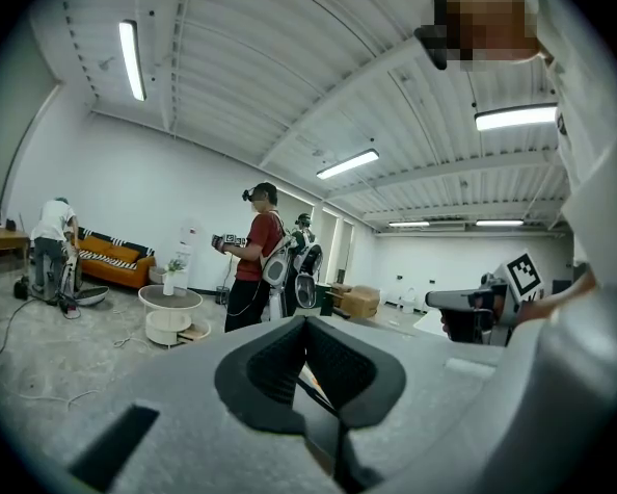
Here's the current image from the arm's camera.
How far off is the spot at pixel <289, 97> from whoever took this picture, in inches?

56.8 in.

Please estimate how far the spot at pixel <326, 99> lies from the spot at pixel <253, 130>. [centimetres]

139.5 cm.

